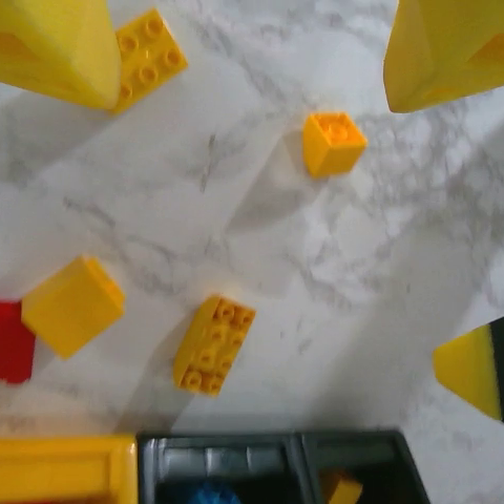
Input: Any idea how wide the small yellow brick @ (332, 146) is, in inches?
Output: 1.7
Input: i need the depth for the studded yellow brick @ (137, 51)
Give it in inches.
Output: 8.0
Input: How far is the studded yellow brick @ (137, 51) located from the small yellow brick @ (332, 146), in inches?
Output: 4.9
